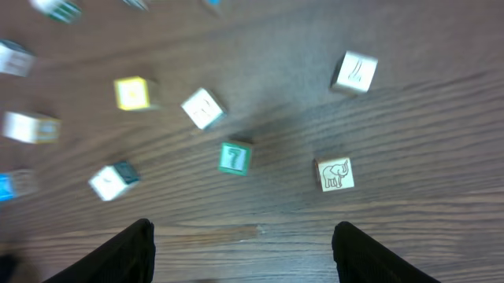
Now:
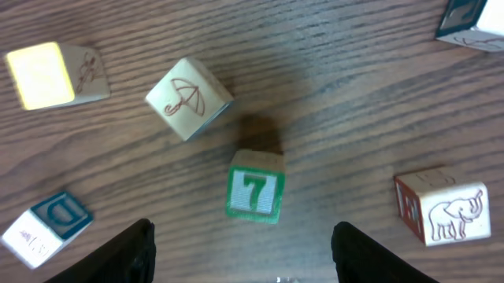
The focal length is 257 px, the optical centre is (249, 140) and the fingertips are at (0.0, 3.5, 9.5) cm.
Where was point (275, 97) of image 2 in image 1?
[250, 111]
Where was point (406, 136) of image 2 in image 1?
[320, 136]
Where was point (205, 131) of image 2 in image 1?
[211, 129]
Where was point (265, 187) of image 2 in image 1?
[240, 156]
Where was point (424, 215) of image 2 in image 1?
[320, 173]
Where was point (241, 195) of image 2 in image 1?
[226, 159]
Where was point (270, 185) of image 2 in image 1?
[242, 155]
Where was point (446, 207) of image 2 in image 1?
[331, 168]
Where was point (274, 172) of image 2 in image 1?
[245, 148]
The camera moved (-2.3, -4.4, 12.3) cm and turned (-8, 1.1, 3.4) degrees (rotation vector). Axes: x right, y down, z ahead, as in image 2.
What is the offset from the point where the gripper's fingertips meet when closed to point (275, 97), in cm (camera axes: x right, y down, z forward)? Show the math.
Match in image 1: (250, 111)
Lens distortion: small
Corrected for the turn = (250, 111) rotated by (8, -1.1, -3.4) degrees = (242, 74)
Disparity in x = 242 - 275 = -33 px
Pixels from centre = 242 - 249 = -7 px
Depth = (focal length * move right - pixels from centre * move ahead) / disparity = (257 * (-2.3) - (-7) * 12.3) / (-33) = (-591.1 - (-86.1)) / (-33) = -505 / (-33) = 15.3 cm
Right of the camera = (x - centre x) * depth / focal length = (275 - 249) * 15.3 / 257 = 1.5 cm
Down from the camera = (y - centre y) * depth / focal length = (97 - 140) * 15.3 / 257 = -2.6 cm
Offset = (right, down, depth) - fingertips = (1.5, -2.6, 15.3) - (0.0, 3.5, 9.5) = (1.5, -6.1, 5.8) cm
Would closing now pinch that exact spot? no
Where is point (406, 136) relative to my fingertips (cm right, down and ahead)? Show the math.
Match in image 1: (320, 136)
Lens distortion: small
Corrected for the turn = (320, 136) rotated by (8, -1.1, -3.4) degrees = (314, 96)
Disparity in x = 314 - 406 = -92 px
Pixels from centre = 314 - 249 = 65 px
Depth = (focal length * move right - pixels from centre * move ahead) / disparity = (257 * (-2.3) - 65 * 12.3) / (-92) = (-591.1 - 799.5) / (-92) = -1390.6 / (-92) = 15.1 cm
Right of the camera = (x - centre x) * depth / focal length = (406 - 249) * 15.1 / 257 = 9.2 cm
Down from the camera = (y - centre y) * depth / focal length = (136 - 140) * 15.1 / 257 = -0.2 cm
Offset = (right, down, depth) - fingertips = (9.2, -0.2, 15.1) - (0.0, 3.5, 9.5) = (9.2, -3.7, 5.6) cm
Would closing now pinch that exact spot? no
